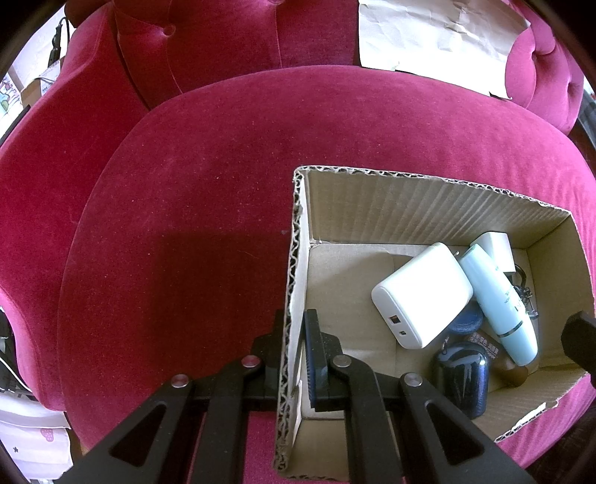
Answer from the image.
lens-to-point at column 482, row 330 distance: 10.0 centimeters
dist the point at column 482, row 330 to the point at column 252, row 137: 24.4 centimeters
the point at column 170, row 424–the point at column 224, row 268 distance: 11.2 centimeters
